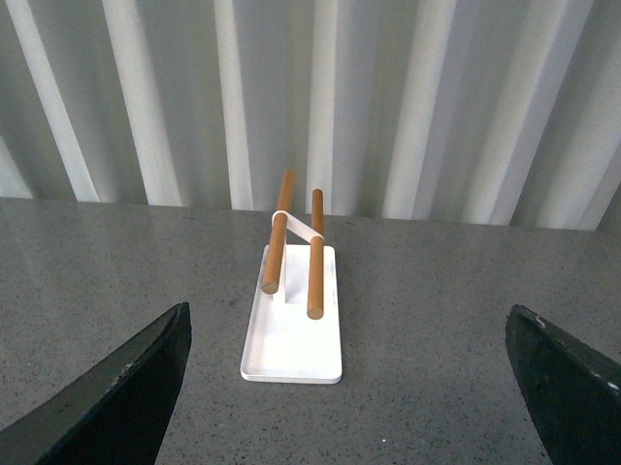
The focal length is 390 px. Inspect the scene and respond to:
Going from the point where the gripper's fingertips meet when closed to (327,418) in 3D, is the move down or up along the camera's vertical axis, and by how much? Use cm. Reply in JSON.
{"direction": "down", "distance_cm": 15.0}

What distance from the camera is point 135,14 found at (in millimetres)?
537

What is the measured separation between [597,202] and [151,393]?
831mm

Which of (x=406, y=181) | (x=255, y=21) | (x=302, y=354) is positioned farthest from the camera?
(x=406, y=181)

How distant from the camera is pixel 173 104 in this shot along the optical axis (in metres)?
0.631

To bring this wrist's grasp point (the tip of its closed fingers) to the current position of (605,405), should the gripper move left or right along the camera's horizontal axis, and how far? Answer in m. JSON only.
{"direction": "right", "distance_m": 0.045}

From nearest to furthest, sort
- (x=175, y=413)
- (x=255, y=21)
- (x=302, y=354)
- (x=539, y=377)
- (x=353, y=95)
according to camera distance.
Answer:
(x=539, y=377), (x=175, y=413), (x=302, y=354), (x=255, y=21), (x=353, y=95)

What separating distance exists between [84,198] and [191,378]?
0.494 metres

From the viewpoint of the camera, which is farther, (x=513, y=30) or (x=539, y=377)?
(x=513, y=30)

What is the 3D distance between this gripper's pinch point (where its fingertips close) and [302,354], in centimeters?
34.4

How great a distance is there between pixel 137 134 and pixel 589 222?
831 mm

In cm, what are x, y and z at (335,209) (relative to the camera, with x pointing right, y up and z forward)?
(4.6, 5.2, 70.9)

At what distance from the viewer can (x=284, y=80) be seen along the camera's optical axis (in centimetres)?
61.5

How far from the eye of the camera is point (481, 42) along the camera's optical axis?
566mm

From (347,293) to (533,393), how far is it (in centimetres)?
44.1

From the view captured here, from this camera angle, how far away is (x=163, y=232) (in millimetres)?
640

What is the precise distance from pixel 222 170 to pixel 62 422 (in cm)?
68.5

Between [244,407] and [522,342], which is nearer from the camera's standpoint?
[522,342]

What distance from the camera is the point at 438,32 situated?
1.748ft

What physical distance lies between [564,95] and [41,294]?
2.688ft

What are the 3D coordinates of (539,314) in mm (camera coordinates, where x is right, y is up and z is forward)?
(304, -101, 511)

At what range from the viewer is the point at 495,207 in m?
0.698

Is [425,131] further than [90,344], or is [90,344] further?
[425,131]

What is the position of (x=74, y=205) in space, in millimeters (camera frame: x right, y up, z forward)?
(-435, 60, 709)

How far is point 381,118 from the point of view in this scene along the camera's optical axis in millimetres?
640

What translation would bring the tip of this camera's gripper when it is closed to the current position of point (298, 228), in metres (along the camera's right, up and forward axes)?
(-0.022, 0.032, 0.327)

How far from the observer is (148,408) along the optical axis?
78 millimetres
